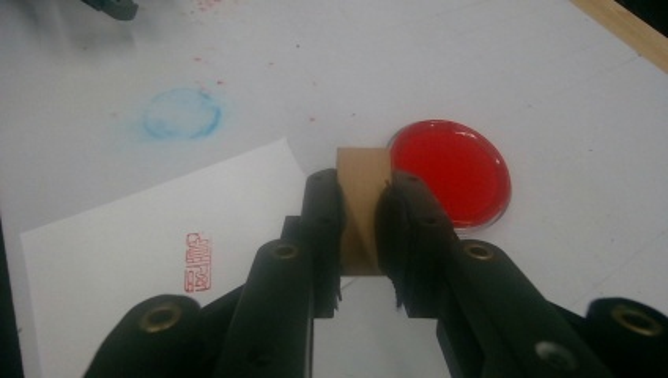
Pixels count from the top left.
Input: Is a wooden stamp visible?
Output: yes
